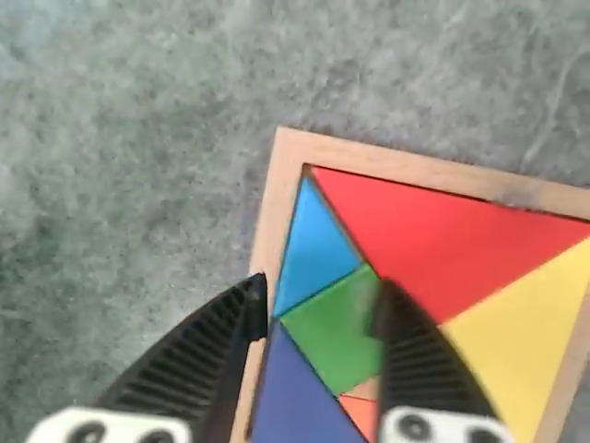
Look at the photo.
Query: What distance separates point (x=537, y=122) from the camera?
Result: 5.4 in
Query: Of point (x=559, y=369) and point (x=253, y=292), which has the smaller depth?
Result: point (x=253, y=292)
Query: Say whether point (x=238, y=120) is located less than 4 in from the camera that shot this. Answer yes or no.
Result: no
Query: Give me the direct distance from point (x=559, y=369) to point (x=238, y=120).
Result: 5.4 in
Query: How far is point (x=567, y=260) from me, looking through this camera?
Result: 5.4 in
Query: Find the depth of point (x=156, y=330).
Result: 6.0 in
